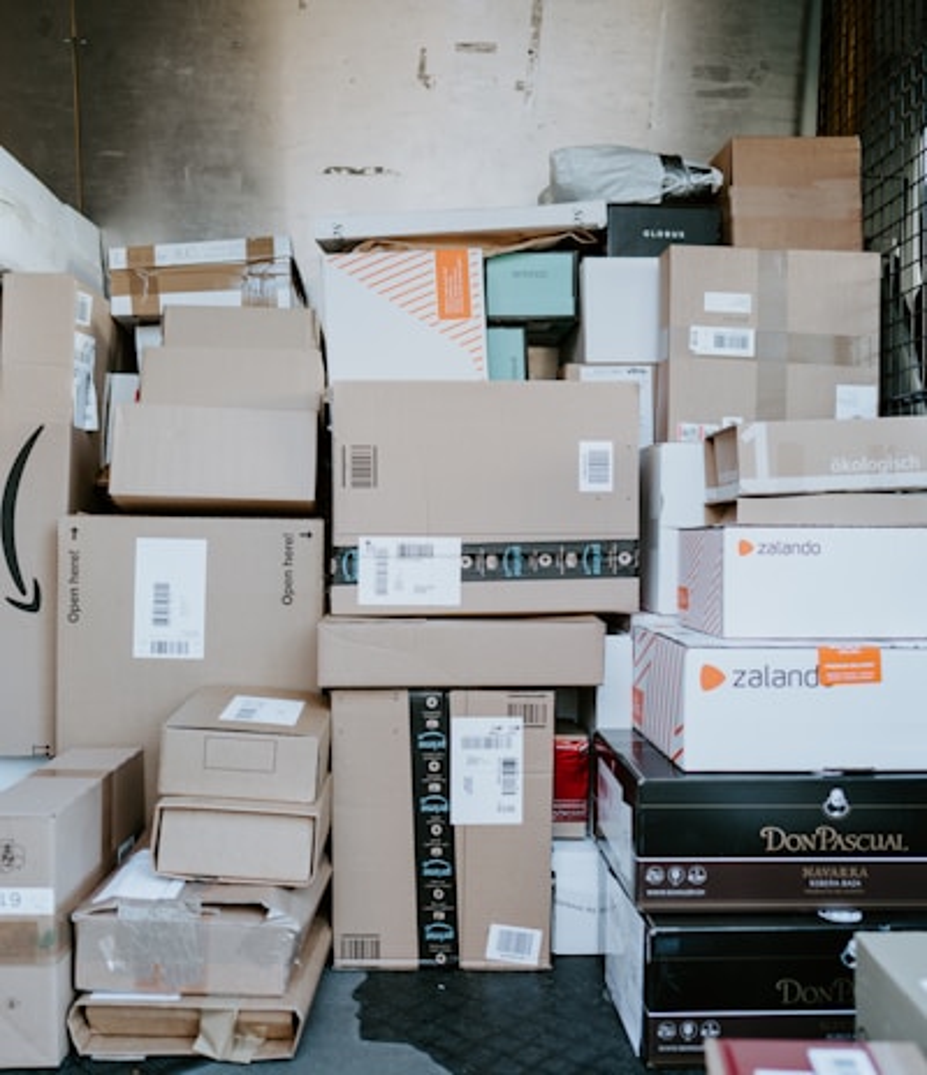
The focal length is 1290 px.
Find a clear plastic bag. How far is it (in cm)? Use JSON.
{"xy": [626, 177], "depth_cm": 215.5}
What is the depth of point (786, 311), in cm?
200.4
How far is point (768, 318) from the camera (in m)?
2.001
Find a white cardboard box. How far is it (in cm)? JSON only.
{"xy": [404, 316], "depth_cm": 204.8}
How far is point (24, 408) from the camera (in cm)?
191.6
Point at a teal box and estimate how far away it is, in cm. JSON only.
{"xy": [531, 286], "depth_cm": 210.5}
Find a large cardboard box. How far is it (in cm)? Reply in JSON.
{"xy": [480, 501], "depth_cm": 178.8}
